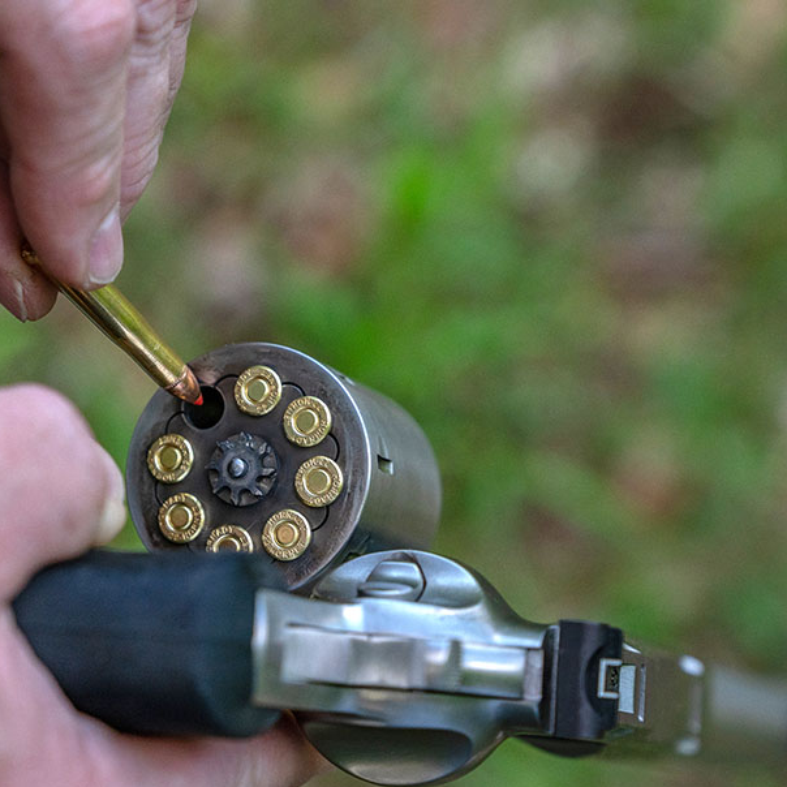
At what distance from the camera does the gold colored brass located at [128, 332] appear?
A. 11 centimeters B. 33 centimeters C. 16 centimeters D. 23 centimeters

B

